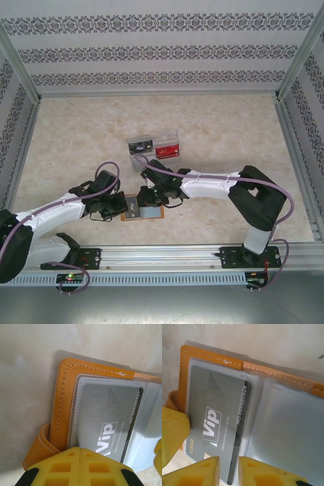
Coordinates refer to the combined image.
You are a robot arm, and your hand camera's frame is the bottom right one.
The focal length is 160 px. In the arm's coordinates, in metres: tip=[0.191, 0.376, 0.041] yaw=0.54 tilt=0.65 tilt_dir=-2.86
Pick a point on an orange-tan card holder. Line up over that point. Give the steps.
Orange-tan card holder: at (185, 369)
Where the gripper would land: (247, 448)
Error right in the picture ≈ -0.061 m
Error up in the picture ≈ 0.050 m
Picture right, in the arm's axes = (cos(yaw), sin(yaw)) = (cos(0.54), sin(0.54)) = (0.858, 0.514)
Picture up, in the arm's axes = (-sin(yaw), cos(yaw)) = (-0.514, 0.858)
Move = error right * picture right + error up * picture up = -0.061 * (0.858, 0.514) + 0.050 * (-0.514, 0.858) = (-0.078, 0.012) m
Target = tip + move = (0.191, 0.376) + (-0.078, 0.012) = (0.113, 0.388) m
Length of the move = sqrt((-0.078)^2 + 0.012^2) = 0.079 m
Already lined up (within 0.02 m)? 0.079 >= 0.02, so no
